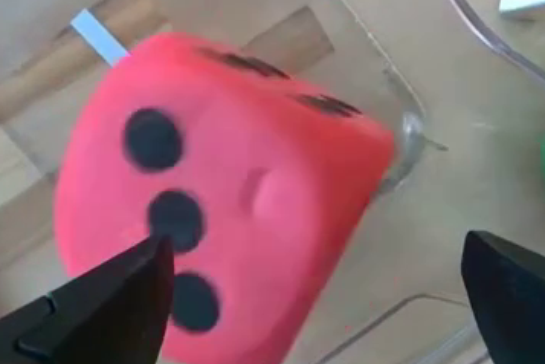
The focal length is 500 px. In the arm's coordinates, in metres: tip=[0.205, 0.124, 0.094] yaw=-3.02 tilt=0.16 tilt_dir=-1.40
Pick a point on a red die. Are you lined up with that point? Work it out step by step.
Red die: at (219, 237)
Where the gripper would land: (315, 222)
Error right in the picture: about -0.026 m
Error up in the picture: about -0.004 m
Picture right, in the arm's axes = (cos(yaw), sin(yaw)) = (cos(-3.02), sin(-3.02)) = (-0.993, -0.121)
Picture up, in the arm's axes = (-sin(yaw), cos(yaw)) = (0.121, -0.993)
Move = error right * picture right + error up * picture up = -0.026 * (-0.993, -0.121) + (-0.004) * (0.121, -0.993) = (0.025, 0.007) m
Goal = tip + move = (0.205, 0.124) + (0.025, 0.007) = (0.230, 0.131) m
Distance to move = sqrt(0.025^2 + 0.007^2) = 0.026 m
Lined up (within 0.02 m)? 0.026 >= 0.02, so no
